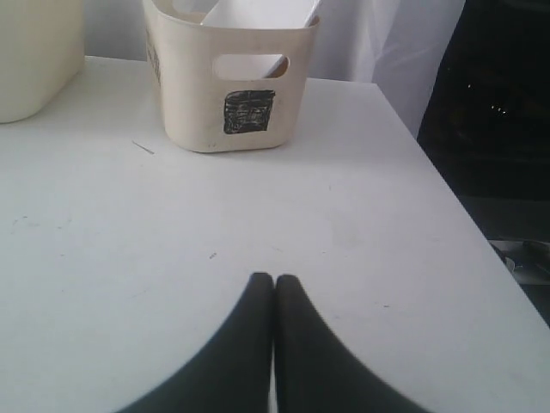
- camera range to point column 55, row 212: 39 cm
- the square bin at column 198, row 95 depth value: 43 cm
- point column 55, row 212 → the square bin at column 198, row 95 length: 17 cm
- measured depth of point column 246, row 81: 43 cm
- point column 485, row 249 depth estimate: 40 cm
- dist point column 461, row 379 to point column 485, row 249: 15 cm
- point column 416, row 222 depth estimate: 43 cm
